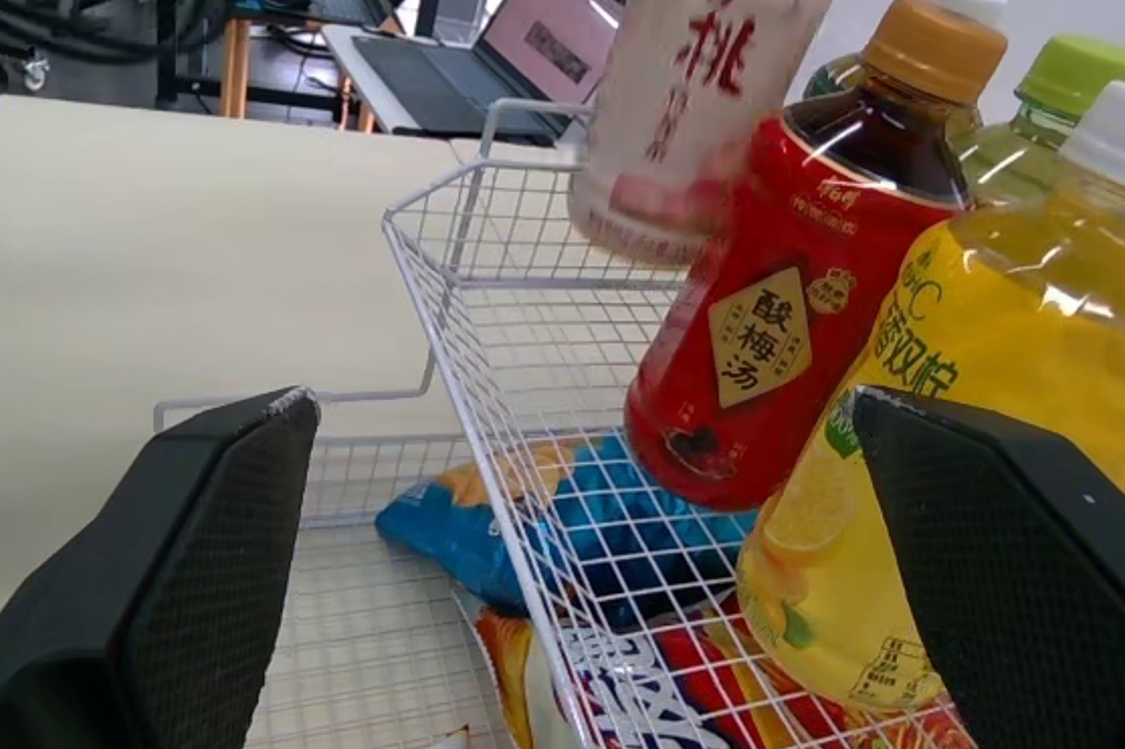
Q1. How far into the scene is the gold-brown cap at (944, 53), counting from the camera? In millimeters, please. Reply in plain English.
A1. 181 millimeters from the camera.

Q2. Is the gold-brown cap at (944, 53)'s width under 30 millimeters?
A2. yes

Q3. Give the true size of the gold-brown cap at (944, 53) along its longest axis. In millimeters, please. Reply in plain English.
A3. 28 millimeters, roughly.

Q4. How far away does the laptop at (546, 43) sit from the point where this was shot? In millimeters, please. Reply in plain English.
A4. Roughly 1253 millimeters from the viewpoint.

